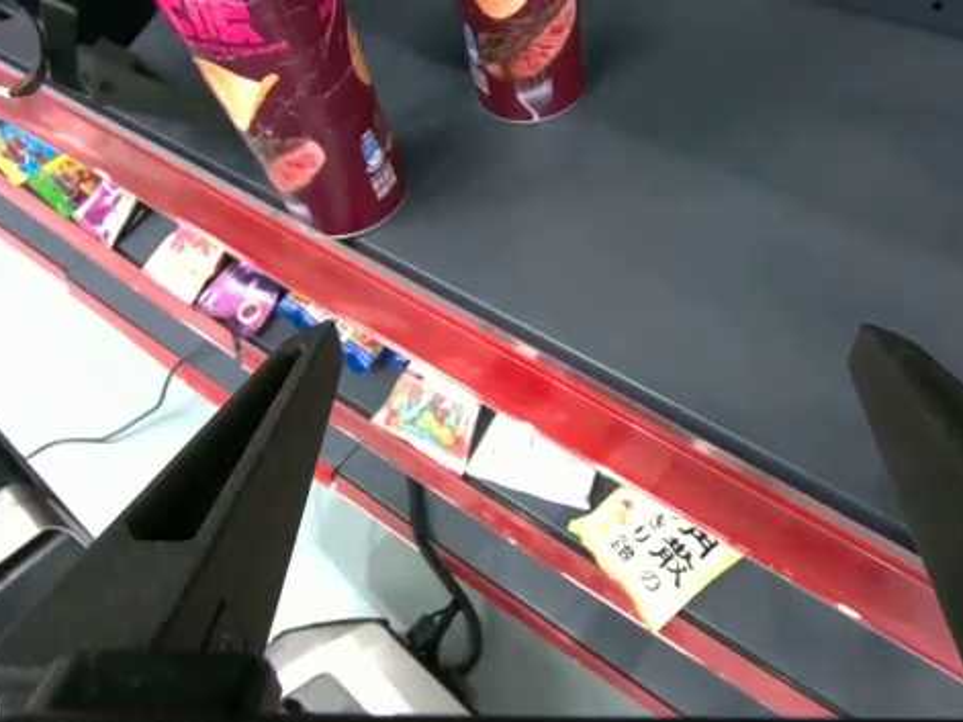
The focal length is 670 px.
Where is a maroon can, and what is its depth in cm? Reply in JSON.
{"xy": [272, 48], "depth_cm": 24.1}
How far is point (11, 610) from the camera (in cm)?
42.7
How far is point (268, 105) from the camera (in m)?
0.261
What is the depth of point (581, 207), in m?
0.338
